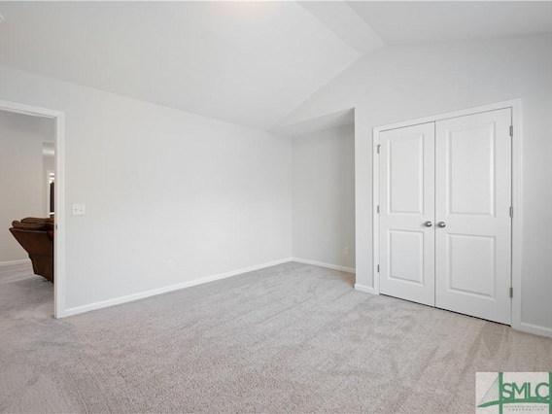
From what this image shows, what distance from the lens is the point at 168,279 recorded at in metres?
3.81

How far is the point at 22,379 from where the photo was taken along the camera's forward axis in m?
1.94

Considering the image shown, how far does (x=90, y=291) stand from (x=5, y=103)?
2.00 meters

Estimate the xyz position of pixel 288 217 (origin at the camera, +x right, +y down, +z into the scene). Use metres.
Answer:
(0.22, 0.19, 5.63)

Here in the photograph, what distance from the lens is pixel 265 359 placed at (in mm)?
2233

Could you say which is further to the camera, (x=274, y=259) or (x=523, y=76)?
(x=274, y=259)

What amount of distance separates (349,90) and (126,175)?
9.76 ft

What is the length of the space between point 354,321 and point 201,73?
10.2ft

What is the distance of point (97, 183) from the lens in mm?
3181

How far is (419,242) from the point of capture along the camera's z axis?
3.40m

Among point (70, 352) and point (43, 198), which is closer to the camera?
point (70, 352)

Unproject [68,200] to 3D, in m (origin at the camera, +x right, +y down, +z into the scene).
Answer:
(-2.14, -0.06, 2.97)

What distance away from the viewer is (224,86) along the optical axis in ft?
12.0

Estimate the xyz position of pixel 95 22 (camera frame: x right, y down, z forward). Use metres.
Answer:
(-1.53, -1.56, 2.46)

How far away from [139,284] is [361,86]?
3677mm

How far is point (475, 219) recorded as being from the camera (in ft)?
9.81

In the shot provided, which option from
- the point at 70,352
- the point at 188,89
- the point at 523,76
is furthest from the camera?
the point at 188,89

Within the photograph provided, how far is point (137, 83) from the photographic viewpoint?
10.6 feet

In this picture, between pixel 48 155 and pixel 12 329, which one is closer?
pixel 12 329

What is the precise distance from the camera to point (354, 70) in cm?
383

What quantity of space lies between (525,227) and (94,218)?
13.9 feet

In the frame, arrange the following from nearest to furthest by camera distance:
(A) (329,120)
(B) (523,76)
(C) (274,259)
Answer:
(B) (523,76) < (A) (329,120) < (C) (274,259)

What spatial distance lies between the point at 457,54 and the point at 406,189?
1422 millimetres
